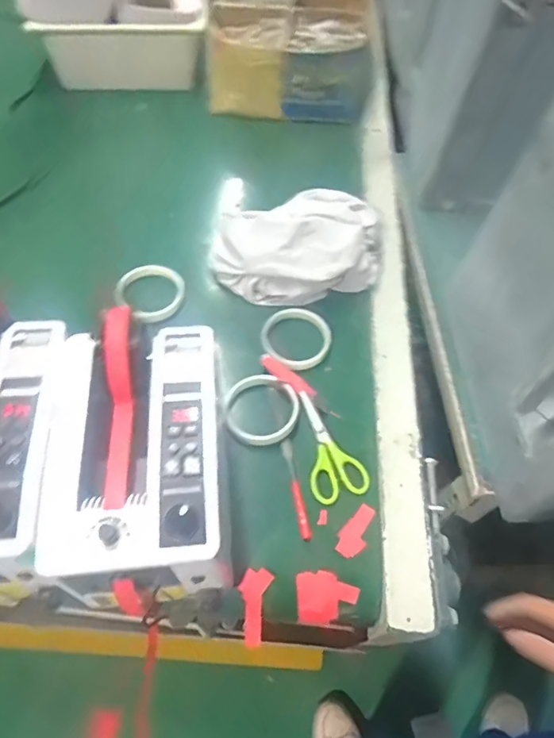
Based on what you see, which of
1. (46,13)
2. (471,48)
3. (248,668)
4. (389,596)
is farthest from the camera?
(248,668)

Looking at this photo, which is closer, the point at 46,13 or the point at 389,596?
the point at 389,596

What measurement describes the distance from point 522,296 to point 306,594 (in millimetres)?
404

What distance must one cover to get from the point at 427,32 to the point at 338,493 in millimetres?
731

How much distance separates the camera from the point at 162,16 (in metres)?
0.86

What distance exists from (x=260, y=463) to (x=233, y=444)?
0.04 m

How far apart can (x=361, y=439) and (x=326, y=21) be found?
28.84 inches

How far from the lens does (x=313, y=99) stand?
2.841 ft

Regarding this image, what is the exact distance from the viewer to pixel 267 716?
1.06 m

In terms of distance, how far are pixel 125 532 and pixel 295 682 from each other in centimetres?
90.9

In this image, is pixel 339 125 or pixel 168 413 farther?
pixel 339 125

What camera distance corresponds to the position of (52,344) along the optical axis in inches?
18.13

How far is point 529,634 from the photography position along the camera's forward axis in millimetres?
409

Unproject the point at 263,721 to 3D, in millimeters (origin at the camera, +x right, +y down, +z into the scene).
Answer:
(-27, 734, 1061)

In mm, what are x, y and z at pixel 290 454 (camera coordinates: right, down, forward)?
(14, 94, 560)

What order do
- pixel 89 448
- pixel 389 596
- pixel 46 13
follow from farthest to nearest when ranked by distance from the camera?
pixel 46 13, pixel 389 596, pixel 89 448

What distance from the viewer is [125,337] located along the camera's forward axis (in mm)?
453

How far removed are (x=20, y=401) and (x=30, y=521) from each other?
0.341 feet

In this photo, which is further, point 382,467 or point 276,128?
point 276,128

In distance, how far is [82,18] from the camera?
0.83 metres

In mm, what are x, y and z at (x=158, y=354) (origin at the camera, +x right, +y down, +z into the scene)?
(-107, -13, 459)

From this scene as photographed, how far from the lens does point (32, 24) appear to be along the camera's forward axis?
2.682 ft

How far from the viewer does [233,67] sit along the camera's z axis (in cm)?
82.6
